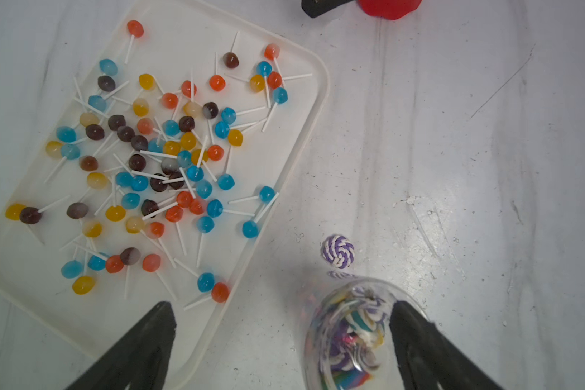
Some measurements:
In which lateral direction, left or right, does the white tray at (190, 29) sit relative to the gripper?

Left

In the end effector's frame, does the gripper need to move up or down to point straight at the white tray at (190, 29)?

Up

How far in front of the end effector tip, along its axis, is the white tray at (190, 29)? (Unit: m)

0.220 metres

